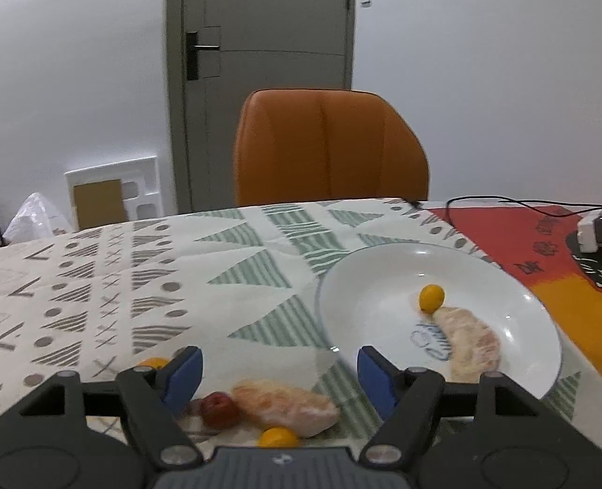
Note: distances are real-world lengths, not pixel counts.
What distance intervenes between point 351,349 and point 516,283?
0.185 m

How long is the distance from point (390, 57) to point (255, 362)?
1.443 metres

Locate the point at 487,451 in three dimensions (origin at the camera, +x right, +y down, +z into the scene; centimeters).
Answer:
(3.8, 4.0, 5.3)

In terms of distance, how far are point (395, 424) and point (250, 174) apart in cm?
60.7

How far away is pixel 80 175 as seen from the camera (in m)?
1.371

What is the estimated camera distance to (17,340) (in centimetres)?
22.6

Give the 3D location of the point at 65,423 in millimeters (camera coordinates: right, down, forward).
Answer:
(-50, 38, 55)

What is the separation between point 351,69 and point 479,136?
89.9 cm

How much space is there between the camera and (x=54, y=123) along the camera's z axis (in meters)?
1.247

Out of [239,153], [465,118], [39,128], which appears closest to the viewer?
[239,153]

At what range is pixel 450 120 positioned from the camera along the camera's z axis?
41.96 inches

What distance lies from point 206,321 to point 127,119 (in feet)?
4.783

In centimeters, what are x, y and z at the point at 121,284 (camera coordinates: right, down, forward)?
(-18.0, 3.8, 31.5)

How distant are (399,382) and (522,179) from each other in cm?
96.2

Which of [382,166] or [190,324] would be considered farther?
[382,166]

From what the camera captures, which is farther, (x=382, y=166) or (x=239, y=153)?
(x=382, y=166)

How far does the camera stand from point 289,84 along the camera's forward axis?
5.087ft

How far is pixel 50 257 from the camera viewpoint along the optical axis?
35.5 centimetres

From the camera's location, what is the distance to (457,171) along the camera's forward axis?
3.551 feet

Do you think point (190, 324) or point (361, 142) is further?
point (361, 142)

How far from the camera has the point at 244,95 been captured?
151.1cm

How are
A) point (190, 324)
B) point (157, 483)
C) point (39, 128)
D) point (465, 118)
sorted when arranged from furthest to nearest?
point (39, 128) → point (465, 118) → point (190, 324) → point (157, 483)

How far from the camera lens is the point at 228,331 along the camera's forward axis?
10.42 inches
